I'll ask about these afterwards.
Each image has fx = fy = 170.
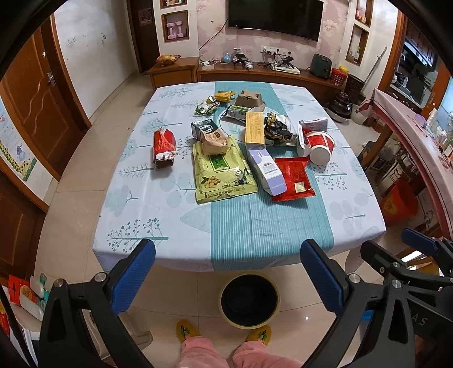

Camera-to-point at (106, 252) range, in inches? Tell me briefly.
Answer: Depth: 10.2 inches.
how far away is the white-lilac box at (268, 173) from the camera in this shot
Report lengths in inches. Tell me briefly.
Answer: Looks like 12.0 inches.
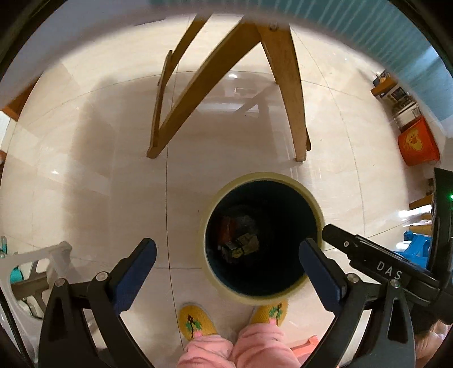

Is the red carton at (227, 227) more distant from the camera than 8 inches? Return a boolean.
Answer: true
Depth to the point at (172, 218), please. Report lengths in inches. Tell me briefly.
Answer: Close to 19.8 inches.
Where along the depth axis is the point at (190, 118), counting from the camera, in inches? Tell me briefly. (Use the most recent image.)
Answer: Maybe 22.4 inches.
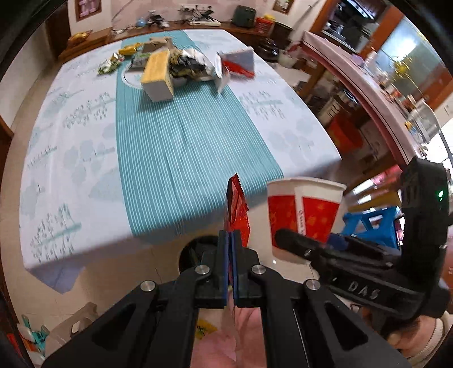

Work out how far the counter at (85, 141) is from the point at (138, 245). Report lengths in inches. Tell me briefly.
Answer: They're about 7.4 inches apart.
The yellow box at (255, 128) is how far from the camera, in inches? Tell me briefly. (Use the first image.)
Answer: Approximately 13.9 inches.
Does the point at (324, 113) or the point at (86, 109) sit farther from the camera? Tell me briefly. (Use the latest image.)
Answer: The point at (324, 113), it's more distant.
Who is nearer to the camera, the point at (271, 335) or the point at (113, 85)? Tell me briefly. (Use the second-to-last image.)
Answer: That would be the point at (271, 335).
